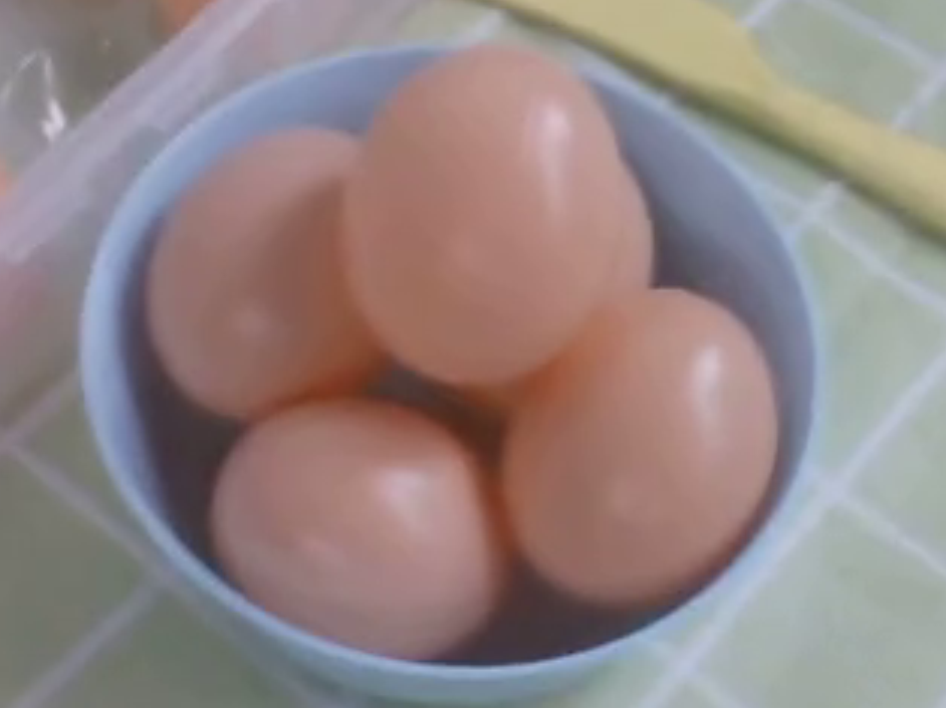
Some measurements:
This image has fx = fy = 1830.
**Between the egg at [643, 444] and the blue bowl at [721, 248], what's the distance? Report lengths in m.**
~0.051 m

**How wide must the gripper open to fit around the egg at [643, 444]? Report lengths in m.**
About 0.050 m across.

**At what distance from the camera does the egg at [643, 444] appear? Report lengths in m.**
About 0.280 m from the camera.

